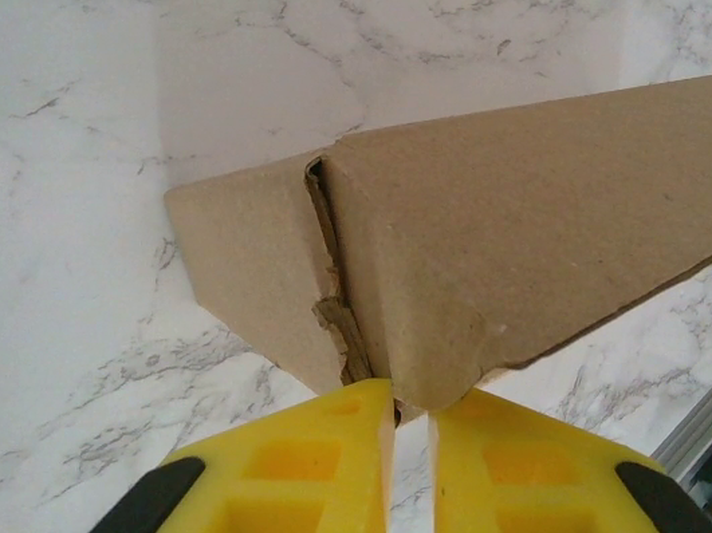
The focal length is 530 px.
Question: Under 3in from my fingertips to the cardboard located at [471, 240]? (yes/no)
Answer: yes

